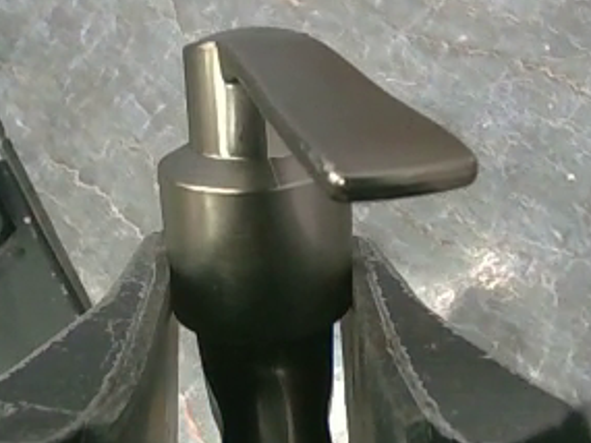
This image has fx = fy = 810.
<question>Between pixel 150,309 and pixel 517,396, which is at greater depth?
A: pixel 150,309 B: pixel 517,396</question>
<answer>A</answer>
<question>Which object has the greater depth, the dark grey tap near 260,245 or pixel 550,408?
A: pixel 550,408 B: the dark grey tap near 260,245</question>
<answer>B</answer>
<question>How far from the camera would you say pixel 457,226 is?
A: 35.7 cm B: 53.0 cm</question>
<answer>A</answer>
